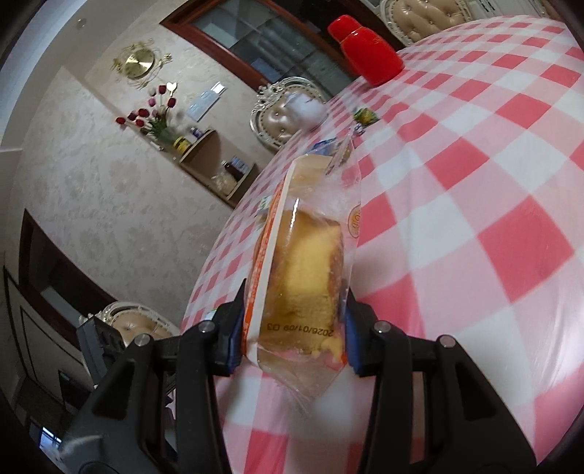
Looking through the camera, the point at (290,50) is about 1.329 m away.
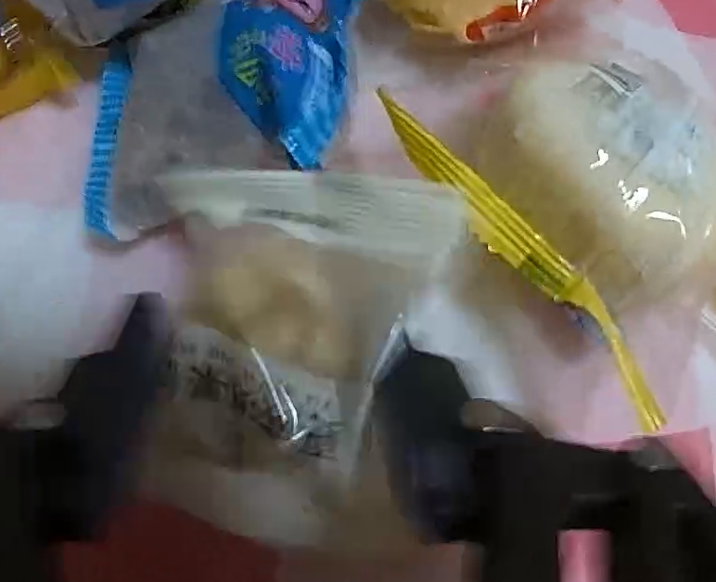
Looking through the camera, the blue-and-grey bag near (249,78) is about 0.117 m away.
